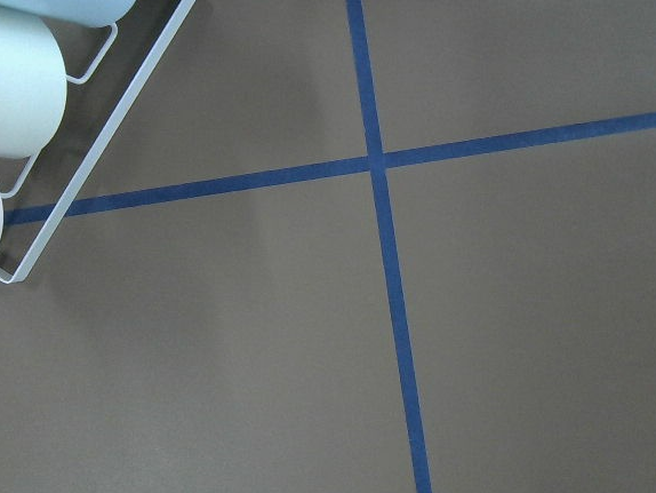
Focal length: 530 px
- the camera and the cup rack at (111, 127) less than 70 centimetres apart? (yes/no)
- yes
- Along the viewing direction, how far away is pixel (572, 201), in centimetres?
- 34.2 centimetres
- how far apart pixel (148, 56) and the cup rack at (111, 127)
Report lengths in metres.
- 0.051 metres
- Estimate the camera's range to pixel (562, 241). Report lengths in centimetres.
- 34.3 centimetres
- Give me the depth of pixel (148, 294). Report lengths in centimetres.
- 35.4 centimetres
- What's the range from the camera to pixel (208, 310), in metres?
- 0.353 metres
